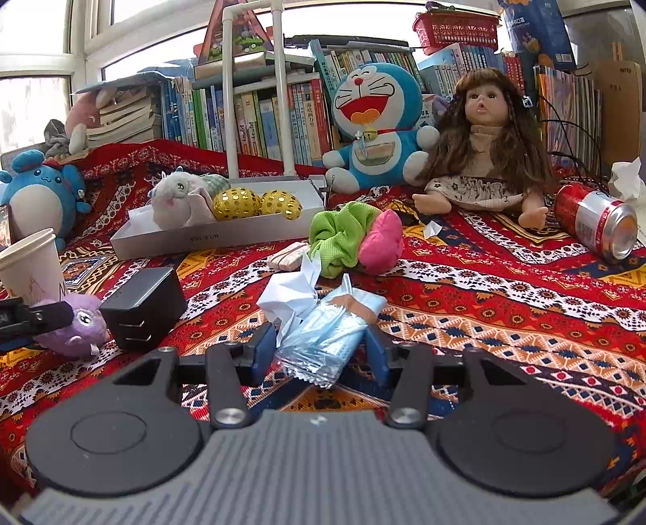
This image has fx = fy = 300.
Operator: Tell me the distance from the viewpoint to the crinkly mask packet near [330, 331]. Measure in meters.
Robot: 0.130 meters, roughly.
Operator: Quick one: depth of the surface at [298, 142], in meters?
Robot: Somewhere near 0.600 meters.
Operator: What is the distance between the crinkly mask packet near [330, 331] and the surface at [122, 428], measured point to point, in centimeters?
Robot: It's about 9.7 centimeters.
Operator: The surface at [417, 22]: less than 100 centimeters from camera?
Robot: yes
